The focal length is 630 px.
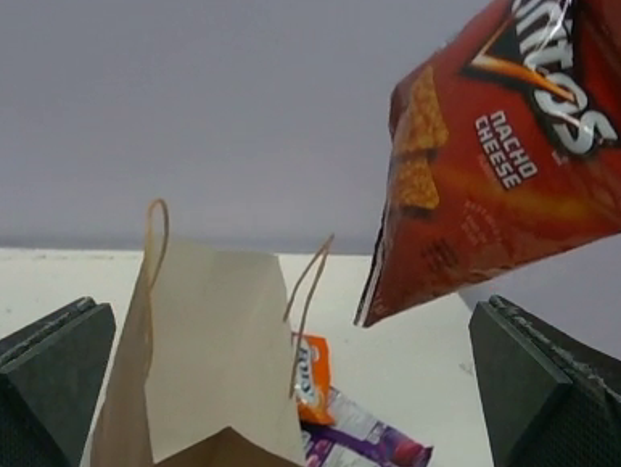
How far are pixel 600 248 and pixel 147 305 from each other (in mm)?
730

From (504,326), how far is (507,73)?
17.3cm

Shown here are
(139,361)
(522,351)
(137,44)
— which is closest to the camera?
(522,351)

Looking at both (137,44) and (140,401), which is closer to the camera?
(140,401)

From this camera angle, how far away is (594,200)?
258 mm

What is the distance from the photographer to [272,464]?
1.282 ft

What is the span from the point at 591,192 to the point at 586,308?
0.767 meters

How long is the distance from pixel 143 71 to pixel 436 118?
1.695ft

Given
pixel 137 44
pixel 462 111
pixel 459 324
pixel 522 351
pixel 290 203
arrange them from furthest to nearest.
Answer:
pixel 459 324, pixel 290 203, pixel 137 44, pixel 462 111, pixel 522 351

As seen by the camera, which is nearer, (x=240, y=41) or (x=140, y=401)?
(x=140, y=401)

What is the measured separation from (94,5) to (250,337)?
408 mm

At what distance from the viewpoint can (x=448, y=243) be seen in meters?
0.301

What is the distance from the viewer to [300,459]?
1.289 feet

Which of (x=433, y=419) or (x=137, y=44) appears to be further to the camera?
(x=433, y=419)

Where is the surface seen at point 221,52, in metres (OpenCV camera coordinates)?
(-0.106, -0.215, 0.749)

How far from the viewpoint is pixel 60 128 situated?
0.731 m

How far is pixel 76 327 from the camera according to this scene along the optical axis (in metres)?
0.134

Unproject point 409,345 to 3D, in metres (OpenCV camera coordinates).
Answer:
(0.151, 0.170, 0.951)

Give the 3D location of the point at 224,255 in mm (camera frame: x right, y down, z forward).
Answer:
(-72, 18, 527)

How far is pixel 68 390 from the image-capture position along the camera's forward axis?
0.426ft

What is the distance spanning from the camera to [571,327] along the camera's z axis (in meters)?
0.967

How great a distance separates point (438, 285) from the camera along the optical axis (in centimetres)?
31.6

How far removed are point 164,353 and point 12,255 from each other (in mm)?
469
